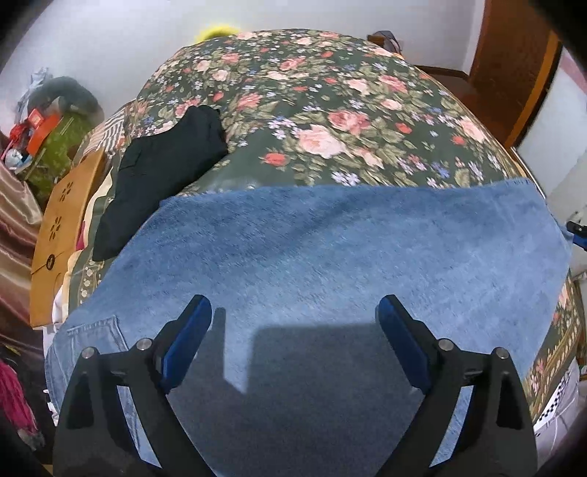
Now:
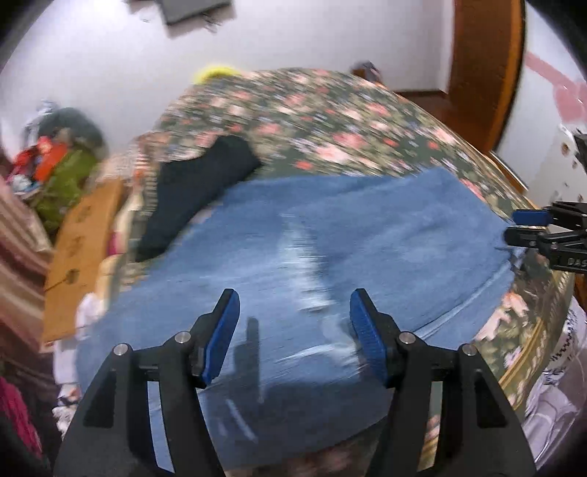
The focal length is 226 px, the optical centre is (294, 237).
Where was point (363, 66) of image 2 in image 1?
[382, 35]
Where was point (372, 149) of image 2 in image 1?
[378, 138]
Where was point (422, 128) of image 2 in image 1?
[445, 115]
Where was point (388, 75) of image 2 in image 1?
[409, 49]
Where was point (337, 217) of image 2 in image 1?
[295, 265]
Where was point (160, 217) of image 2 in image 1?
[117, 211]
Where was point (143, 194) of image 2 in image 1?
[112, 175]
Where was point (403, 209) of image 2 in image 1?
[404, 254]
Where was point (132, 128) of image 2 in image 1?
[128, 91]
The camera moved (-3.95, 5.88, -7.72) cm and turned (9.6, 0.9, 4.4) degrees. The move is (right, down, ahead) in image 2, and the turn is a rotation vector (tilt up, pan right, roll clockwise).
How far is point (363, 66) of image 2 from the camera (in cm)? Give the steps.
Match in image 1: (382, 35)
Lens distortion: too large to triangulate
Estimated depth ≈ 122.2 cm
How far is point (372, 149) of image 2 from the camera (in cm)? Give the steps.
Match in image 1: (378, 138)
Lens distortion: too large to triangulate
Estimated depth ≈ 34.4 cm
